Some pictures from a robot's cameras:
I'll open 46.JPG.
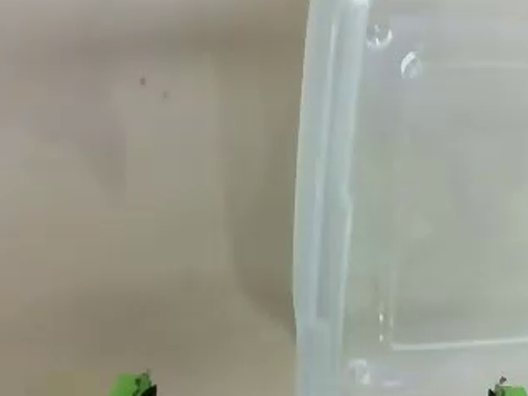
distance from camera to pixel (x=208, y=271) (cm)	21.1
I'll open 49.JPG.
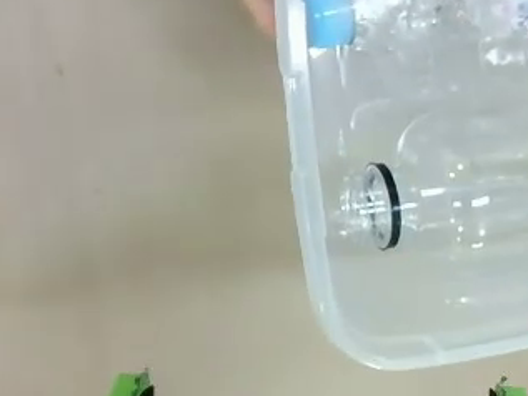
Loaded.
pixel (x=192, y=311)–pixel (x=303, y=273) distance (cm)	8.6
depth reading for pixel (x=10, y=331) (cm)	41.1
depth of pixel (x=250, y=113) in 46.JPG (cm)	19.5
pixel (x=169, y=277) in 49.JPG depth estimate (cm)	42.4
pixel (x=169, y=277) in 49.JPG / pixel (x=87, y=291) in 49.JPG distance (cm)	6.0
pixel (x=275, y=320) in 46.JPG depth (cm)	21.9
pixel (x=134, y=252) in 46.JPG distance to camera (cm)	20.6
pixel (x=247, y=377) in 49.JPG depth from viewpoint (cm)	44.2
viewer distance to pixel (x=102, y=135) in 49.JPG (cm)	40.4
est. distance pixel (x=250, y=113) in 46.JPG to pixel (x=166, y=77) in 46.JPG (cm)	3.0
